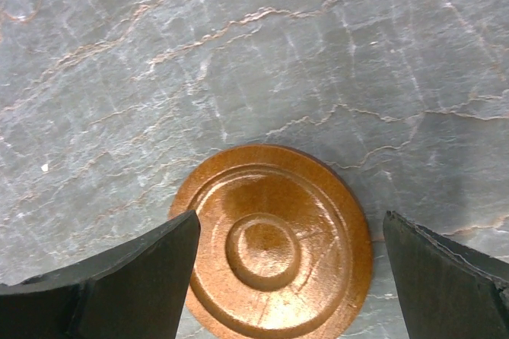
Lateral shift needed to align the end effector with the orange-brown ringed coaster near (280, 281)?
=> left by 0.005 m
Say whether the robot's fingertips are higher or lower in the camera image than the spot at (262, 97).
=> lower
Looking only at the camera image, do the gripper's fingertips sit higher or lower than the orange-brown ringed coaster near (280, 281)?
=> higher
